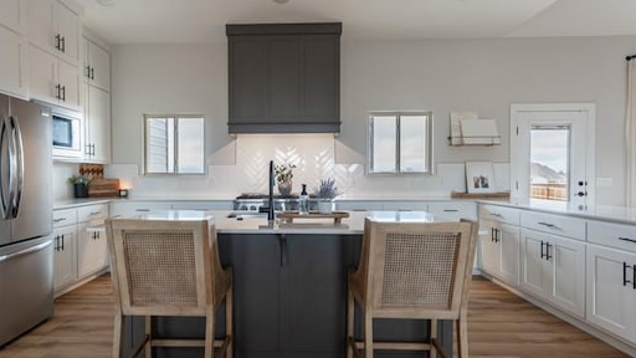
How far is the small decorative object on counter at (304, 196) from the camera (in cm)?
443.8
